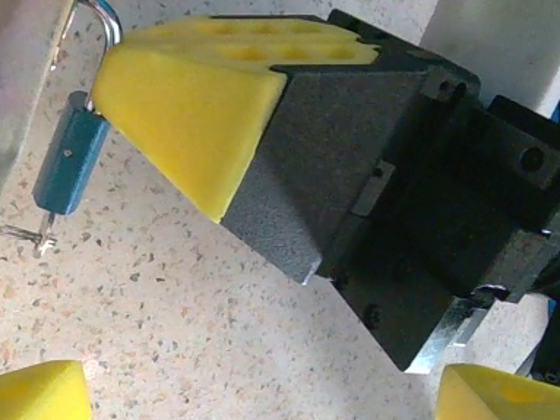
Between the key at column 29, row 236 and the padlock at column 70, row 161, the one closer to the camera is the padlock.
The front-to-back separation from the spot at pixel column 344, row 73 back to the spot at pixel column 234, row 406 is 14.2 cm.
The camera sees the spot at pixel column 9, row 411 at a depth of 7.1 cm.
